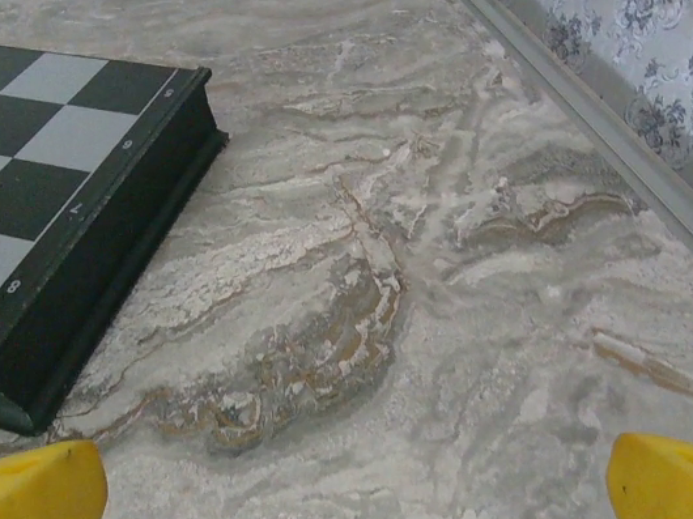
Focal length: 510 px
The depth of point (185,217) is 254 mm.
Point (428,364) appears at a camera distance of 201 mm.
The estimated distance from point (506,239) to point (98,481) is 195 mm.
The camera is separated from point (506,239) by 238 mm.
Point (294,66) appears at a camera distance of 337 mm.
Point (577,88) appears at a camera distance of 313 mm.
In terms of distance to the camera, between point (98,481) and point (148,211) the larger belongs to point (148,211).
